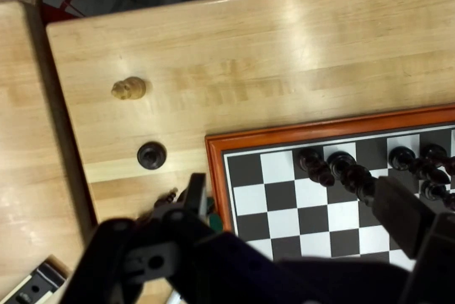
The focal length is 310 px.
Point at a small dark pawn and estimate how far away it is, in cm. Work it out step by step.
Pixel: (312, 164)
Endpoints: (308, 175), (324, 161)
Span in the image = sqrt((324 - 308)^2 + (175 - 161)^2) = 21 px
Real span ≈ 2.4 cm
Depth = focal length * real span / span in the image = 310 * 2.4 / 21 = 35.4 cm
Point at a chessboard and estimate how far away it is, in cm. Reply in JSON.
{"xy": [299, 218], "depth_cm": 41.4}
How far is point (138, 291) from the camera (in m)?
0.110
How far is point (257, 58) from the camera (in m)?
0.382
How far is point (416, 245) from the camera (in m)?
0.126
